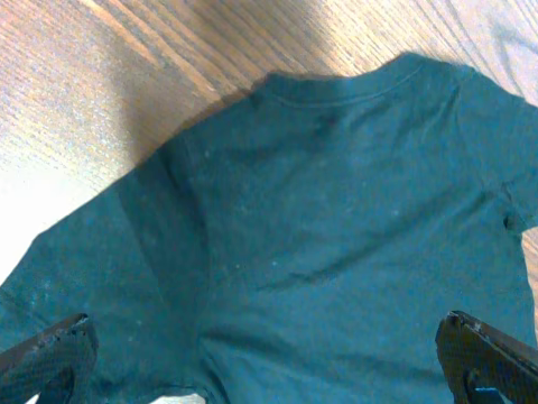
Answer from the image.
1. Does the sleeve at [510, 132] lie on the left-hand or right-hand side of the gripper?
right
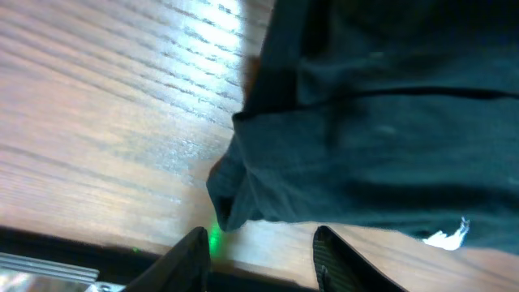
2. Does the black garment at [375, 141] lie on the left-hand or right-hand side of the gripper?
right
